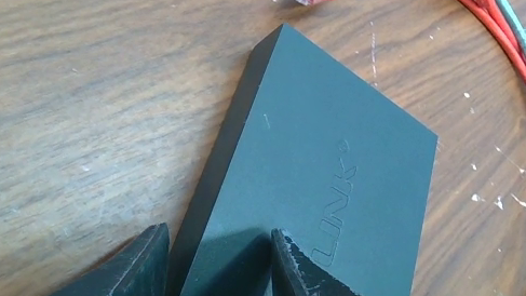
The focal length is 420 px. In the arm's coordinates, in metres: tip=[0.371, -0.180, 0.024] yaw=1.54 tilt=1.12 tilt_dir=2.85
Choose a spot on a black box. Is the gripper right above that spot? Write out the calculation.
Black box: pixel (323, 177)
Going straight down, the gripper lands at: (220, 238)
Error right in the picture ≈ 0.041 m
Error up in the picture ≈ 0.023 m
Picture right, in the arm's axes = (cos(yaw), sin(yaw)) = (cos(1.54), sin(1.54)) = (0.031, 1.000)
Picture up, in the arm's axes = (-sin(yaw), cos(yaw)) = (-1.000, 0.031)
Move = error right × picture right + error up × picture up = 0.041 × (0.031, 1.000) + 0.023 × (-1.000, 0.031) = (-0.022, 0.042) m
Target = tip + move = (0.371, -0.180) + (-0.022, 0.042) = (0.349, -0.138) m
Length of the move = √((-0.022)² + 0.042²) = 0.047 m
Lined up (within 0.02 m)? 0.047 ≥ 0.02, so no
